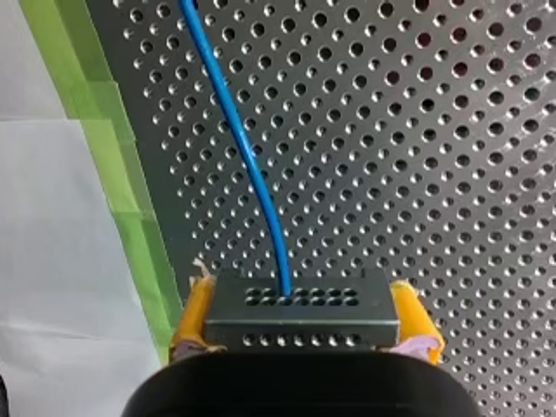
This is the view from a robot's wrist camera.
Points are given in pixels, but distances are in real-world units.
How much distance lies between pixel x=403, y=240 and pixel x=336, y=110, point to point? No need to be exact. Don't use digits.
four inches
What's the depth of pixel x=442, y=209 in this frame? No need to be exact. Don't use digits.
fourteen inches
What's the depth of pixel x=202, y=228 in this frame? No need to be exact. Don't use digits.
seventeen inches
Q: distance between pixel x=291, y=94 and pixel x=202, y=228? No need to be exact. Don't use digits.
six inches
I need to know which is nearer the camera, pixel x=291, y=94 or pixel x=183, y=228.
pixel x=291, y=94
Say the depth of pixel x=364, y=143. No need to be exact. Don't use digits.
fourteen inches
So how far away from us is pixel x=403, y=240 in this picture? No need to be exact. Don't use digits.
fifteen inches
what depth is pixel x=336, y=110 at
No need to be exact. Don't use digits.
fourteen inches
